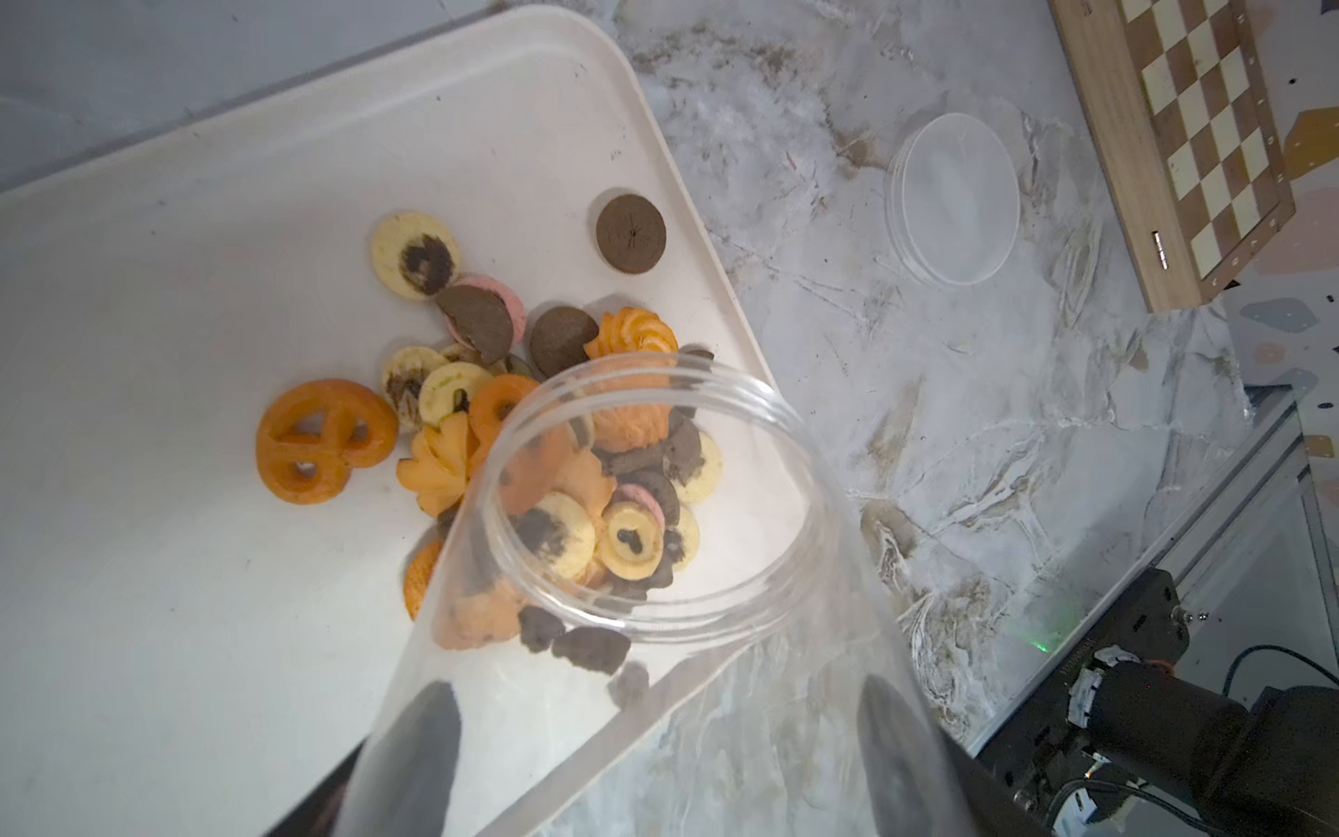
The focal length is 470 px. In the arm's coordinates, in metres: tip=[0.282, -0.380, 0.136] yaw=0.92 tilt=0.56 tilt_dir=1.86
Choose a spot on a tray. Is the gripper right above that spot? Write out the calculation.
Tray: pixel (206, 623)
Spot straight below the gripper: (571, 554)
Gap right in the picture ≈ -0.126 m
Gap up in the picture ≈ -0.010 m
Picture right, in the arm's axes = (cos(yaw), sin(yaw)) = (cos(0.92), sin(0.92)) = (0.606, 0.796)
Picture up, in the arm's axes = (-sin(yaw), cos(yaw)) = (-0.796, 0.606)
Move = gap right * picture right + gap up * picture up = -0.126 * (0.606, 0.796) + (-0.010) * (-0.796, 0.606) = (-0.068, -0.106) m
New position = tip + move = (0.282, -0.380) + (-0.068, -0.106) = (0.214, -0.486) m
Length of the move = sqrt((-0.068)^2 + (-0.106)^2) = 0.126 m
Lined up (within 0.02 m)? 0.126 >= 0.02, so no
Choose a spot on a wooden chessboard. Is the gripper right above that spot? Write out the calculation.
Wooden chessboard: pixel (1164, 65)
Spot straight below the gripper: (571, 554)
Gap right in the picture ≈ 0.337 m
Gap up in the picture ≈ 0.245 m
Picture right, in the arm's axes = (cos(yaw), sin(yaw)) = (cos(0.92), sin(0.92)) = (0.606, 0.796)
Picture up, in the arm's axes = (-sin(yaw), cos(yaw)) = (-0.796, 0.606)
Move = gap right * picture right + gap up * picture up = 0.337 * (0.606, 0.796) + 0.245 * (-0.796, 0.606) = (0.009, 0.417) m
New position = tip + move = (0.282, -0.380) + (0.009, 0.417) = (0.291, 0.037) m
Length of the move = sqrt(0.009^2 + 0.417^2) = 0.417 m
Lined up (within 0.02 m)? 0.417 >= 0.02, so no
